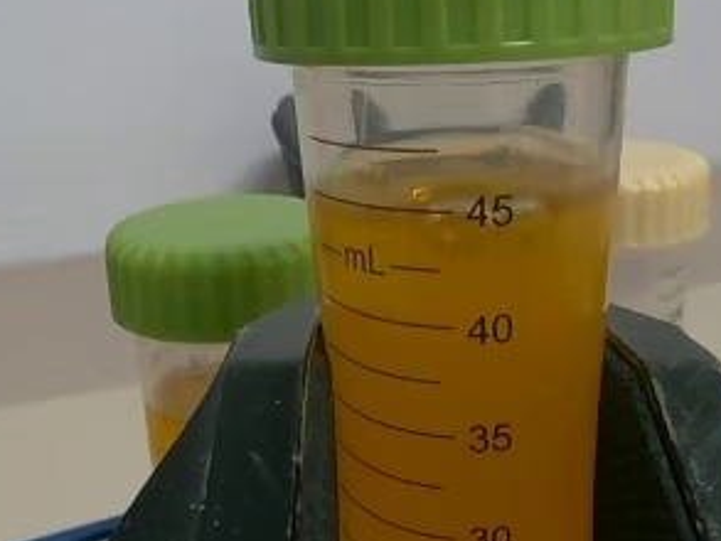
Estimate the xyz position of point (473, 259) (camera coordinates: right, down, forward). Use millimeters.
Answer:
(9, -1, 76)

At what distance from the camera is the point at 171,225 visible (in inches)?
6.16

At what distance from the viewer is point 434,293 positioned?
0.08m

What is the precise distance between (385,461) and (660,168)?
0.11 meters

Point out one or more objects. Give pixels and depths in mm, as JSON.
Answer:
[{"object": "yellow tube", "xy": [468, 465], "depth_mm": 81}]

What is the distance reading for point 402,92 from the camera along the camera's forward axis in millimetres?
73

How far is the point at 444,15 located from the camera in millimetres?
67

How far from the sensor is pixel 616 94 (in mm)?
77

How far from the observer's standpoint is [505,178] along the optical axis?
0.244 ft

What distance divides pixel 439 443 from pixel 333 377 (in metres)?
0.01

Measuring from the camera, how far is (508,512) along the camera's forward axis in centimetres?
8.2

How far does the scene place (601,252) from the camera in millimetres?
80

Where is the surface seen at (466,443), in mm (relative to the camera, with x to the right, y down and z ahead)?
(9, 14, 80)

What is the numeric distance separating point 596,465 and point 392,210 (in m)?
0.03

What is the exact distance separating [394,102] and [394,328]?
0.02 meters
